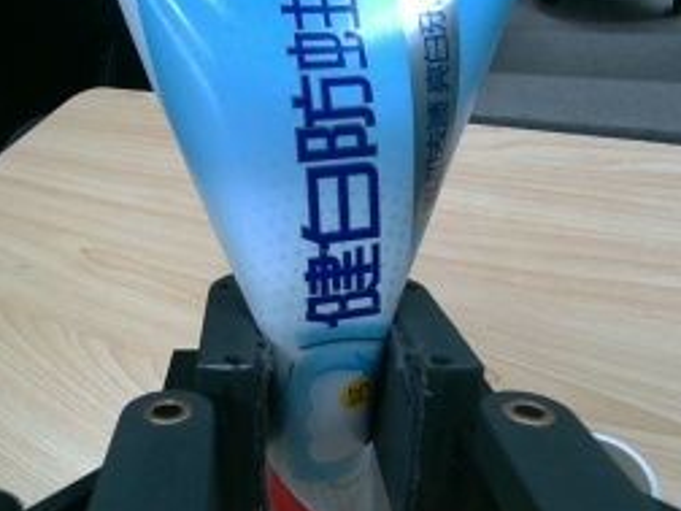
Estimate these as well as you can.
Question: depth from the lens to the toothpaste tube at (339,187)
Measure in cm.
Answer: 7.2

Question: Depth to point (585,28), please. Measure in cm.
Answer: 168.2

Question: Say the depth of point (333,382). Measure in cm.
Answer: 8.4

